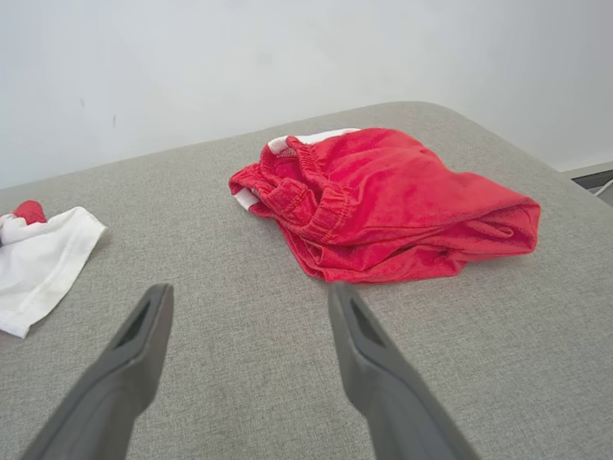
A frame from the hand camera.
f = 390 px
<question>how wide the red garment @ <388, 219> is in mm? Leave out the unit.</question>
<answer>170</answer>
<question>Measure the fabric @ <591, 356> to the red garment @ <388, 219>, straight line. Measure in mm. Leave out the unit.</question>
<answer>132</answer>
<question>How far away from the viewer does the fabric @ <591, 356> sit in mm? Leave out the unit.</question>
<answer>206</answer>
